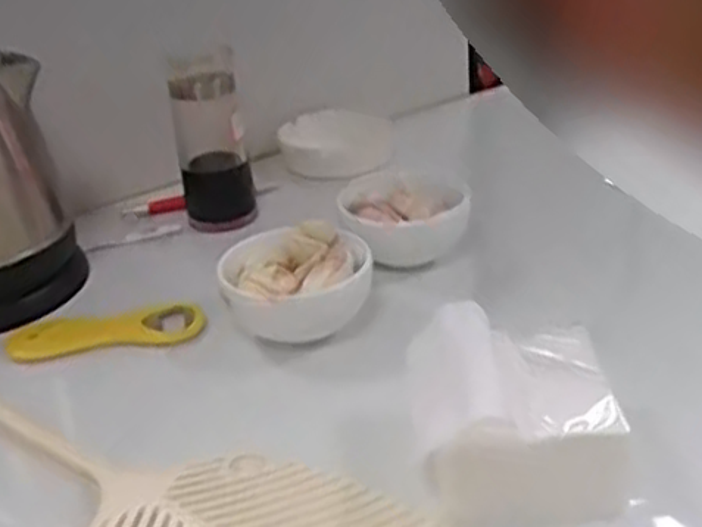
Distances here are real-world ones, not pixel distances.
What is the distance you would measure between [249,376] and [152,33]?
0.327 m

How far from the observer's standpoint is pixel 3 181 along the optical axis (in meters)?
0.688

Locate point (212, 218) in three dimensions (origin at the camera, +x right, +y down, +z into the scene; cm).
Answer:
(-11.5, -3.7, 80.1)

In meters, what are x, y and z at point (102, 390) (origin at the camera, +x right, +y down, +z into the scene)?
(-0.173, 0.089, 0.670)

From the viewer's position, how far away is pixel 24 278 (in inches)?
27.28

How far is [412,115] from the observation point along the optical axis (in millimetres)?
982

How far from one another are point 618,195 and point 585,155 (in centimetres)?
4.3

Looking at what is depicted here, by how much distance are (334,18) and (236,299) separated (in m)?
0.435

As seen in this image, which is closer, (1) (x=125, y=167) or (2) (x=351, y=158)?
(1) (x=125, y=167)

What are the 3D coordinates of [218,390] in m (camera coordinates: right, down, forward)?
(-0.091, 0.088, 0.664)

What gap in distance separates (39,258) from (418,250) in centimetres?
27.4

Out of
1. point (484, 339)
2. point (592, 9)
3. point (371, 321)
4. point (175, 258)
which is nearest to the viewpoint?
point (484, 339)

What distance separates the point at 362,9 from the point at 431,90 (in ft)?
0.369

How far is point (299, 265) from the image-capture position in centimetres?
62.4

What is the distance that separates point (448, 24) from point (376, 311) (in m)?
0.472

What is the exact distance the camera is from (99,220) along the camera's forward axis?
31.59 inches

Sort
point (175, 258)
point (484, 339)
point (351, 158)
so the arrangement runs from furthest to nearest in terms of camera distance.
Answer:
point (351, 158) → point (175, 258) → point (484, 339)

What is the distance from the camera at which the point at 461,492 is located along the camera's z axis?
45.2 centimetres

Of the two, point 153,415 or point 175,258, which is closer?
point 153,415

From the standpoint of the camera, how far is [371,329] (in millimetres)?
643

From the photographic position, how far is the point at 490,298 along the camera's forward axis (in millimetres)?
659

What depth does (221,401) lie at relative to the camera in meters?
0.669

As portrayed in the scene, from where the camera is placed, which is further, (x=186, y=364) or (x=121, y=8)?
(x=121, y=8)
